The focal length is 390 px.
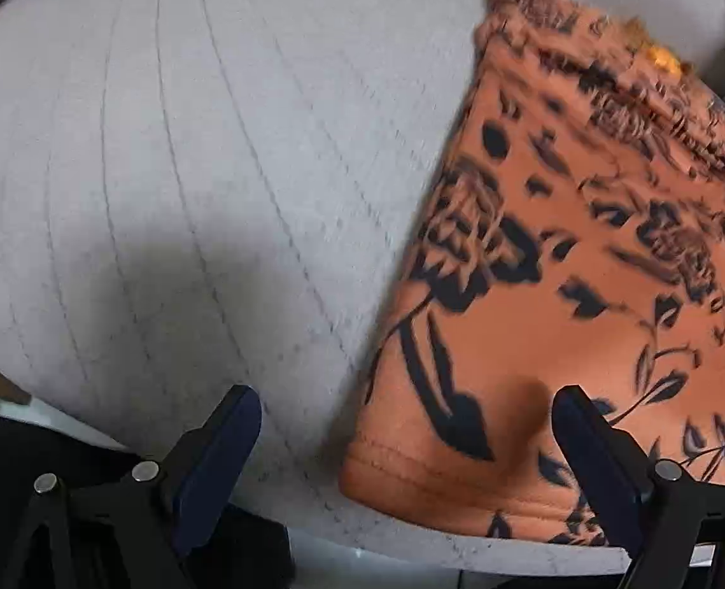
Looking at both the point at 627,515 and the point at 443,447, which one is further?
the point at 443,447

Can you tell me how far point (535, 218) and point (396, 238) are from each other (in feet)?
0.210

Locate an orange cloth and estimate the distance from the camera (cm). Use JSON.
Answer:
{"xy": [627, 252], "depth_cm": 15.6}

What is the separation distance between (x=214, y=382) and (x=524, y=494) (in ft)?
0.353

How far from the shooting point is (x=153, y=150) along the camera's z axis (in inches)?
5.77

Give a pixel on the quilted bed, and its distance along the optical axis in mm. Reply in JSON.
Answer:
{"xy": [183, 150], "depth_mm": 148}

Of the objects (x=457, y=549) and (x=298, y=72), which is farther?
(x=298, y=72)

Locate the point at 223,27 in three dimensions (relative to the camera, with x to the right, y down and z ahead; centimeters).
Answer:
(-9.0, -16.1, 19.0)

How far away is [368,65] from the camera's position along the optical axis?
19.1 centimetres

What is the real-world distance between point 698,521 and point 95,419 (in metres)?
0.162

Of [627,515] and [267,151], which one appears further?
[267,151]

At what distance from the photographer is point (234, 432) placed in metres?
0.093

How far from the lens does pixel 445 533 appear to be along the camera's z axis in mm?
109

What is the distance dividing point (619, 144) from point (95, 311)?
0.953 ft

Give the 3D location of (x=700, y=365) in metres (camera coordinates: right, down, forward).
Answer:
(0.161, 0.037, 0.135)

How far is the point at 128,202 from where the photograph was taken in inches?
5.32

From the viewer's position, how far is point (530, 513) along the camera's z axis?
0.111m

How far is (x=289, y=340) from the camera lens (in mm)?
124

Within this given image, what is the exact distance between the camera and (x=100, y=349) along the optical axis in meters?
0.111
